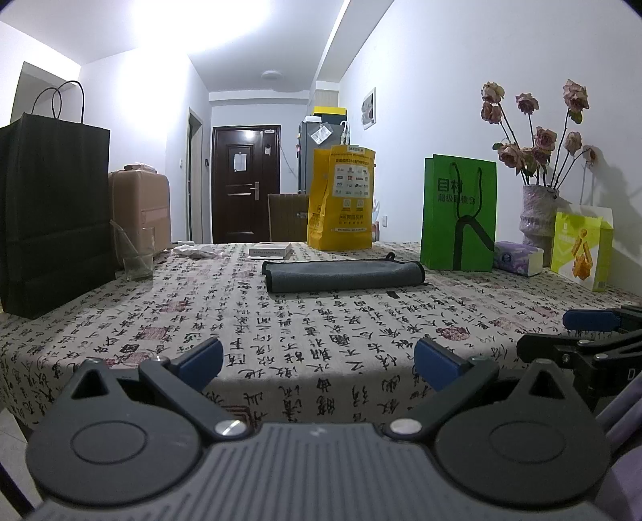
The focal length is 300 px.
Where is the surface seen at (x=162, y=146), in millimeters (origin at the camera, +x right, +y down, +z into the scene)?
(-1586, -1223, 2543)

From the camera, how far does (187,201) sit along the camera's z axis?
11.802 feet

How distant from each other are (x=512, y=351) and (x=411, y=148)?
5.740ft

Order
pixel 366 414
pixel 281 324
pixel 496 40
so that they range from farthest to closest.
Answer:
pixel 496 40
pixel 281 324
pixel 366 414

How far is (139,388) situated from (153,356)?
0.771ft

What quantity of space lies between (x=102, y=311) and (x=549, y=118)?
1.278 metres

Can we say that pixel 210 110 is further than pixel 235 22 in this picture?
Yes

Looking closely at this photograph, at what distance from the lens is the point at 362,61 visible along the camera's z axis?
8.322 ft

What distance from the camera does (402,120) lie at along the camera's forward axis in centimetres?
183.1

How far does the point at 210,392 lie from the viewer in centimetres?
24.3

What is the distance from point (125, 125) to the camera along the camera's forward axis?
7.825ft

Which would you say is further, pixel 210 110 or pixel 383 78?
pixel 210 110

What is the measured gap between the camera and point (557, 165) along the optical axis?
64.7 cm

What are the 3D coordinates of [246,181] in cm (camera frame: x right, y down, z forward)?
(-120.9, -143.5, 471.3)

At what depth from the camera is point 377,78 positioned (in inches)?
86.46

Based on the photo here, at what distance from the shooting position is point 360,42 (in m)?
2.401

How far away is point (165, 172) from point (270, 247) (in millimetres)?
2547

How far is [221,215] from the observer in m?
4.754

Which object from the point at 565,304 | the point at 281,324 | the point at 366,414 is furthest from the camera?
the point at 565,304

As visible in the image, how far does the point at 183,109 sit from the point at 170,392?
12.721 ft

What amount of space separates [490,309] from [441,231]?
274 millimetres

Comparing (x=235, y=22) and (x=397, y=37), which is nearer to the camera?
(x=397, y=37)

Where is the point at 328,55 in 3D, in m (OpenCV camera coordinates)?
(0.095, -2.439, 2.815)
